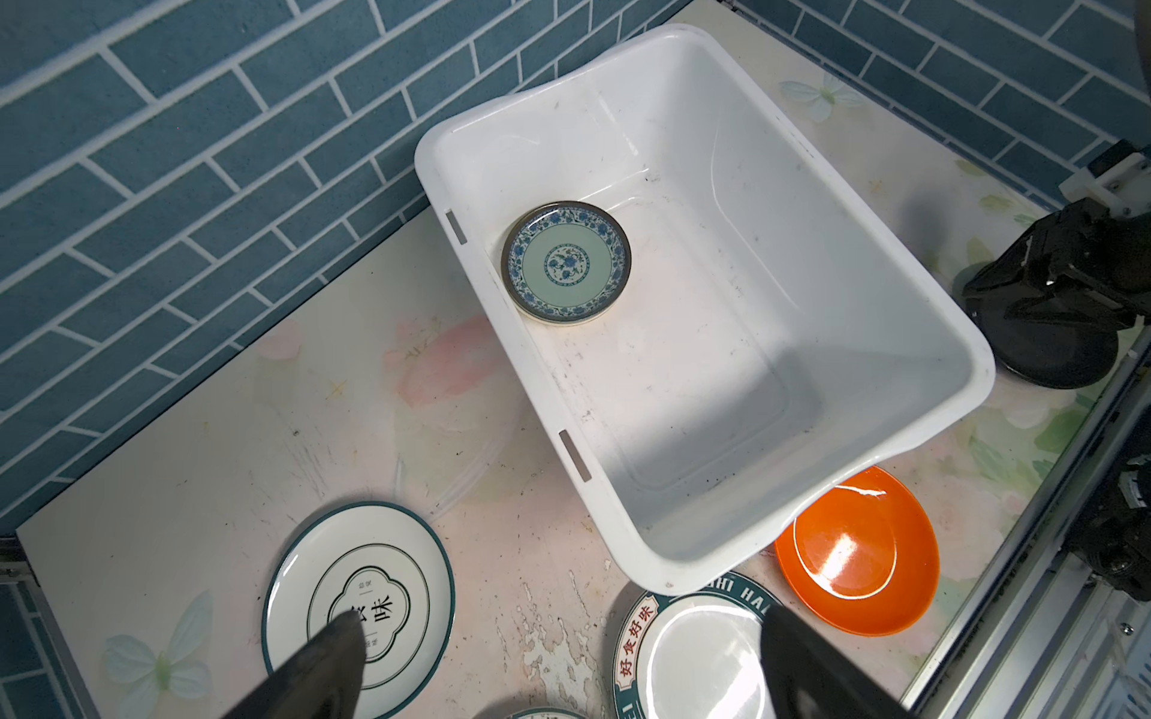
(1) To make the centring error on the white black-rimmed plate at <373, 561> worse, should the camera be rotated right or left?
[A] left
[B] right
Solution: [B]
(2) If the orange plate at <859, 555> were pushed directly toward the centre of the photo, which way would it move in the image, right or left?
[A] left
[B] right
Solution: [A]
